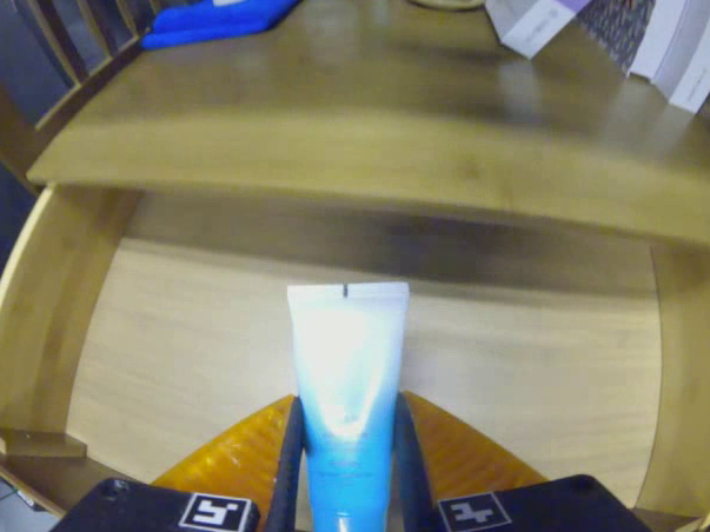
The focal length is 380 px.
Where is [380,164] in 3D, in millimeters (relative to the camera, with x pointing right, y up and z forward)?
(12, 56, 176)

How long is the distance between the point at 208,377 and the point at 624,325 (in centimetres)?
32.1

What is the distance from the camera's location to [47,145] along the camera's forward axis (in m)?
0.213

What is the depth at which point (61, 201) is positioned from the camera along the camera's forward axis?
0.217 meters

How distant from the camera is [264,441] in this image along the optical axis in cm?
10.5

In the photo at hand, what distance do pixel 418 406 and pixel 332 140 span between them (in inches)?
5.90

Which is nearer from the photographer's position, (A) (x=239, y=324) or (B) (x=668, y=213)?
(B) (x=668, y=213)

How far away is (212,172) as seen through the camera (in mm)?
181

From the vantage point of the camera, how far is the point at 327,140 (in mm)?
187

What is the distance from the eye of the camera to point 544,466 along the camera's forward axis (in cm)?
20.0

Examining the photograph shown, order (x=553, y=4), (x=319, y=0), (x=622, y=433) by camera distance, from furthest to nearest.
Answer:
(x=319, y=0), (x=622, y=433), (x=553, y=4)

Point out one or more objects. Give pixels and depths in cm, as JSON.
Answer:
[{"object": "open drawer", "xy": [180, 339], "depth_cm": 25.8}, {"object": "desk", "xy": [356, 104], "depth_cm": 20.2}, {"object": "tube", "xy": [346, 411], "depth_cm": 12.8}]

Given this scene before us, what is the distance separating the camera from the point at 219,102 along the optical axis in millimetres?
214

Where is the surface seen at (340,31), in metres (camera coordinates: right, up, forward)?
(-0.012, 0.229, 0.263)

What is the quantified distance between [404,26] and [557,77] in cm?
14.2

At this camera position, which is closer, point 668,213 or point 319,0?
point 668,213

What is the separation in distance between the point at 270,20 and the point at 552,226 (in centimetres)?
30.7

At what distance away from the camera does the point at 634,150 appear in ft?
0.579
